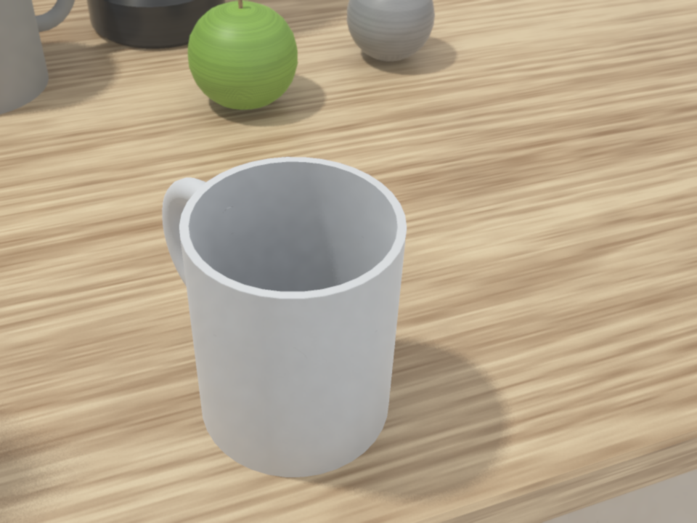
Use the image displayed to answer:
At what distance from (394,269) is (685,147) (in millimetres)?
293

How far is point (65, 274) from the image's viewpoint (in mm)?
393

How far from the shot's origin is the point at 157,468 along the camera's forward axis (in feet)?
1.032

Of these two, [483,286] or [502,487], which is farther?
[483,286]

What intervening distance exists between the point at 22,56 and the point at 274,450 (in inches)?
12.13

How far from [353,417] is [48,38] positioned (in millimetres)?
391

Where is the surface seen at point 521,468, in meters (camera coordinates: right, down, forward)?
(0.066, 0.078, 0.320)

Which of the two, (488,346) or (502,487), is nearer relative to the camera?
(502,487)

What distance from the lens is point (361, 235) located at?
319 mm

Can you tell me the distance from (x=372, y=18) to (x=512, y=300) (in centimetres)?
22.2

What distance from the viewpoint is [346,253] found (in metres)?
0.330

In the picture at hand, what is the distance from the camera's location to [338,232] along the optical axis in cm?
32.5

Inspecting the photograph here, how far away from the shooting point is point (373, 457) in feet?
1.056

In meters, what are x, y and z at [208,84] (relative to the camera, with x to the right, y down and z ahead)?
(-0.079, -0.100, 0.479)

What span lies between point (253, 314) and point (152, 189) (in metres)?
0.206

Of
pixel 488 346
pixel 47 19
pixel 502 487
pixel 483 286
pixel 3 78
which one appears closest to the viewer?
pixel 502 487

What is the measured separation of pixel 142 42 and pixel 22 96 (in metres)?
0.092

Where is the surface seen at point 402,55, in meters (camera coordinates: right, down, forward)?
(0.035, -0.131, 0.541)

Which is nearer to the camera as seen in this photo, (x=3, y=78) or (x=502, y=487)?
(x=502, y=487)

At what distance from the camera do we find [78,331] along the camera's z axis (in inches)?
14.40

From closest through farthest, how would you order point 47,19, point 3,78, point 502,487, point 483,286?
point 502,487, point 483,286, point 3,78, point 47,19

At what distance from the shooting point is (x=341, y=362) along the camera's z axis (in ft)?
0.914

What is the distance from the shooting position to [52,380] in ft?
1.132
